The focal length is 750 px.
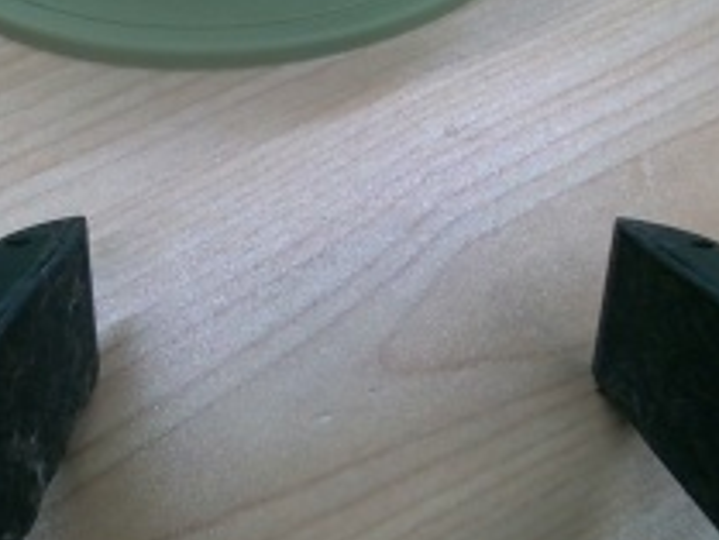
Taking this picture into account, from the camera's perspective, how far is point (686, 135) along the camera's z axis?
13.1 cm

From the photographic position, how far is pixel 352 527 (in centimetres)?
9.7

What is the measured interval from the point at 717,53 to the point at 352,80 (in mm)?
66

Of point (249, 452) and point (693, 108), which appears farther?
point (693, 108)

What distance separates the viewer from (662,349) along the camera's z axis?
0.084 meters

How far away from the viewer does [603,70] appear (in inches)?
5.34

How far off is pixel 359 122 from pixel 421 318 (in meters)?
0.036

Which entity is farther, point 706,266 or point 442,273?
point 442,273

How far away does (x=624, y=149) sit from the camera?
0.420 ft

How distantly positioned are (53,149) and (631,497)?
0.099 metres

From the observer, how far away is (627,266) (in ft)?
0.291

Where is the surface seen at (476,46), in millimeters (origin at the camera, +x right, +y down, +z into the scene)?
(21, -40, 135)

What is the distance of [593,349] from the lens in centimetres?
11.2

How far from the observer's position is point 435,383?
0.107 m

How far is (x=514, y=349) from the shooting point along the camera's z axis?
110 millimetres

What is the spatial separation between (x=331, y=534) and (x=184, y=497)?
0.064 feet

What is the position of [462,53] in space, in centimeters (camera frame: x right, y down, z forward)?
(1.8, -3.9, 13.4)

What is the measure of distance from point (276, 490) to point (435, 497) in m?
0.020

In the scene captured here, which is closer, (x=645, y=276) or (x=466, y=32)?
(x=645, y=276)

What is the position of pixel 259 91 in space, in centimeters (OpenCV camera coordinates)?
(-1.7, -3.1, 12.7)

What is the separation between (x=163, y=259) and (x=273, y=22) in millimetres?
48

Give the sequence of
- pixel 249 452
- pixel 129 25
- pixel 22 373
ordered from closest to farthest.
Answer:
pixel 22 373 → pixel 249 452 → pixel 129 25

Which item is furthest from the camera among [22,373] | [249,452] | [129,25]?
[129,25]
